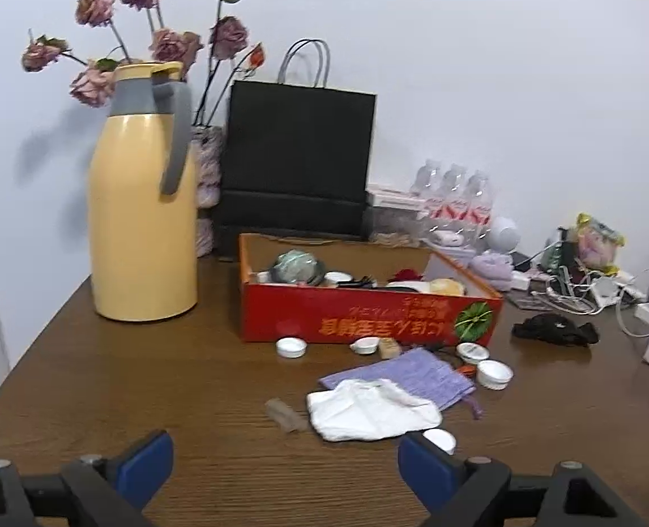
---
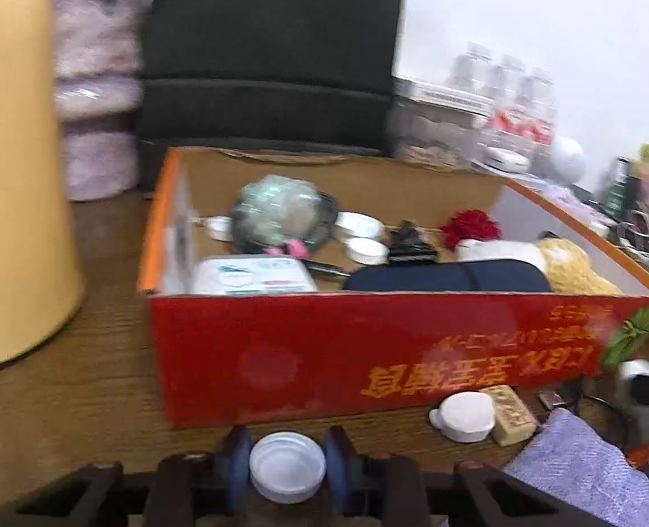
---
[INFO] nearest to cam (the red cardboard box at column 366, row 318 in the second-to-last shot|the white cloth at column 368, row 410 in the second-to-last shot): the white cloth
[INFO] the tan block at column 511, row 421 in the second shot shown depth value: 18 centimetres
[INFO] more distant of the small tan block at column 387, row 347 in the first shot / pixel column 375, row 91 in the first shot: pixel column 375, row 91 in the first shot
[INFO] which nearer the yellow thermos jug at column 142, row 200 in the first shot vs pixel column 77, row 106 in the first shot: the yellow thermos jug at column 142, row 200 in the first shot
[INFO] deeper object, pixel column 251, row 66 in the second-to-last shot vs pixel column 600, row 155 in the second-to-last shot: pixel column 600, row 155 in the second-to-last shot
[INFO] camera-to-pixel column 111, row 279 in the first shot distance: 45 centimetres
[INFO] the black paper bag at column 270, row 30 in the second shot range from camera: 37 centimetres
